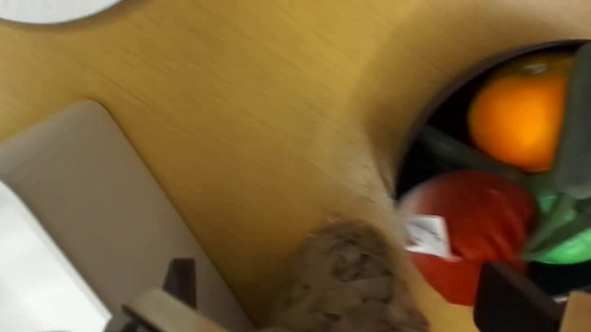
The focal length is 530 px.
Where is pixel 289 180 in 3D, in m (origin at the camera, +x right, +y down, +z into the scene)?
(-0.005, 0.011, 0.397)

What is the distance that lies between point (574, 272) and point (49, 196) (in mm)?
334

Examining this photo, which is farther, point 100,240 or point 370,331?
point 370,331

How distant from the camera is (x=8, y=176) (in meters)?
0.235

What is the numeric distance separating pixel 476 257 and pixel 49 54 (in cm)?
30.7

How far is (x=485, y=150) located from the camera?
1.114ft

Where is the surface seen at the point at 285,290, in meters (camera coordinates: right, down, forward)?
(-0.008, 0.099, 0.415)

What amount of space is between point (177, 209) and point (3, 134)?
14.4 centimetres

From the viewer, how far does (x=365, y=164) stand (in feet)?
1.283

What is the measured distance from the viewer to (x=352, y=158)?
0.389 metres

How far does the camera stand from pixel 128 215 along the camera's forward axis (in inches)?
12.59

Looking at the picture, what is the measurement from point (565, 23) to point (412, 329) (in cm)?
22.3

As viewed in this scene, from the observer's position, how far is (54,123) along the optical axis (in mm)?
317

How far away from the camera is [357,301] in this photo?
0.363 metres

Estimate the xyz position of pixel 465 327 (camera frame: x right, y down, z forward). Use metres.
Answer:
(0.141, 0.135, 0.448)

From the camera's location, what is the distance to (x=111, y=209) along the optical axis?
11.97 inches

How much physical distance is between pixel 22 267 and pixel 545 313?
0.424m

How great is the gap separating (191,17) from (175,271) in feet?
0.822

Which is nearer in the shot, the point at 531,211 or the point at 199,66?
the point at 531,211

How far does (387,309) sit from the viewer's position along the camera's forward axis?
1.217 feet

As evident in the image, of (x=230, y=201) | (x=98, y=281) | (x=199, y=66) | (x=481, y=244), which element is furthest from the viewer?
(x=230, y=201)

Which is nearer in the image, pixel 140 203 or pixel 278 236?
pixel 140 203

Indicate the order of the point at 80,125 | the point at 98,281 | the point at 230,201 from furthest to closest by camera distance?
1. the point at 230,201
2. the point at 80,125
3. the point at 98,281
